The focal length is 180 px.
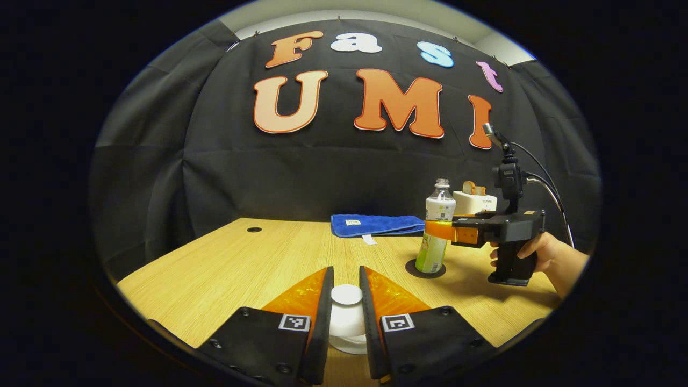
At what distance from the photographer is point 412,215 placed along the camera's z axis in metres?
0.634

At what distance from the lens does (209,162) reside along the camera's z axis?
1.779 feet

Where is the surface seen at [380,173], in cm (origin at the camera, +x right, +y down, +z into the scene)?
(13.1, -9.0, 59.9)

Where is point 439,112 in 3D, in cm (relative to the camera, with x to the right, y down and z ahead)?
(37.0, -37.2, 52.0)

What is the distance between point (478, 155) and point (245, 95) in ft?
3.331

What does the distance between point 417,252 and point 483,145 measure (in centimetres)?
58.5

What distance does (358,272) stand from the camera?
332mm

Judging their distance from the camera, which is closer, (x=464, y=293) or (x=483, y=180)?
(x=464, y=293)

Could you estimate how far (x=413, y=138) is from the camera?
55.5 cm

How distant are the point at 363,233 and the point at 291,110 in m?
0.567

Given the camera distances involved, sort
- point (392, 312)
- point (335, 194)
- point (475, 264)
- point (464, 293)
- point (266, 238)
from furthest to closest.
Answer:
point (335, 194) → point (266, 238) → point (475, 264) → point (464, 293) → point (392, 312)

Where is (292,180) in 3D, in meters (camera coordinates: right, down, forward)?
(-0.196, -0.065, 0.624)

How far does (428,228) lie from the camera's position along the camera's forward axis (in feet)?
0.934

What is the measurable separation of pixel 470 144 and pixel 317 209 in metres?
0.698

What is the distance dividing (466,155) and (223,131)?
1.000 meters

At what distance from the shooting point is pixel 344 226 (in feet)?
1.901

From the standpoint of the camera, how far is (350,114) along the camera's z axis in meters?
0.551

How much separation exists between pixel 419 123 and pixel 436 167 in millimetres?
199

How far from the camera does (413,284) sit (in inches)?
10.68

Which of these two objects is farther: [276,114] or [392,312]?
[276,114]

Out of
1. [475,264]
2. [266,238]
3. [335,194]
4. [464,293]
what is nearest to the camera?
[464,293]

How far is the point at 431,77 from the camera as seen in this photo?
49.1 cm

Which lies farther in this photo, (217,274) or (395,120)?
(395,120)
